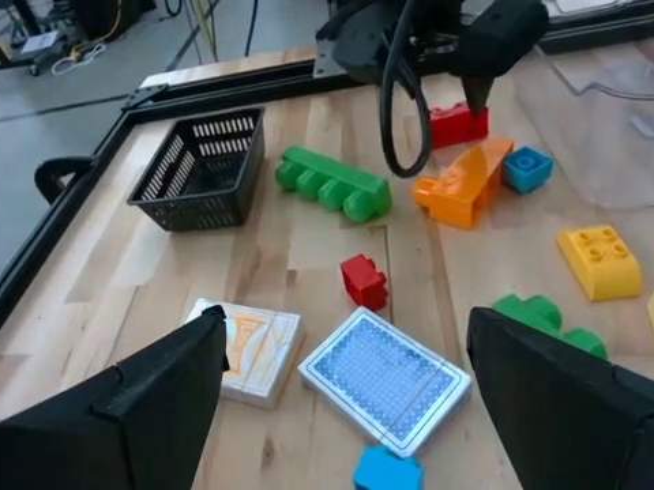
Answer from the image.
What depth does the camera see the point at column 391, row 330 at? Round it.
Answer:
The camera is 0.30 m from the point at column 391, row 330.
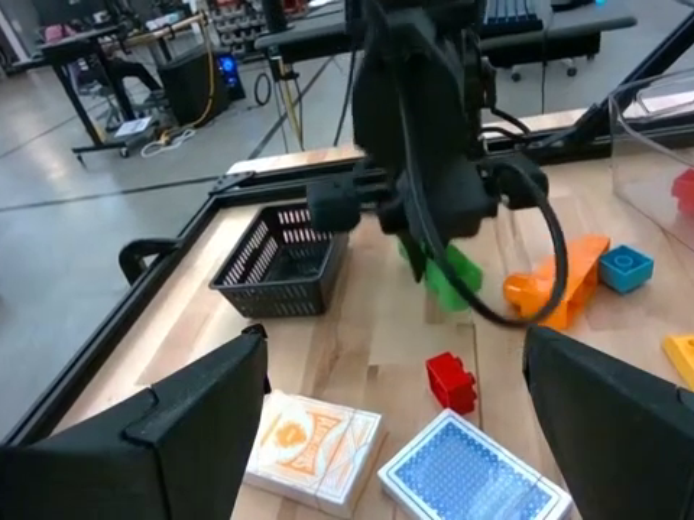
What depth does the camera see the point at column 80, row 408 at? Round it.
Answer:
The camera is 0.42 m from the point at column 80, row 408.
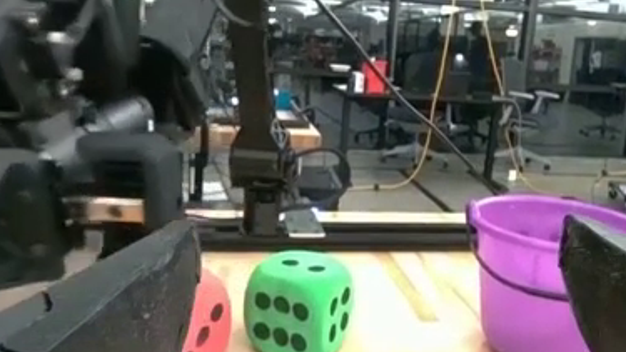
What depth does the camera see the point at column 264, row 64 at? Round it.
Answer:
The camera is 0.63 m from the point at column 264, row 64.
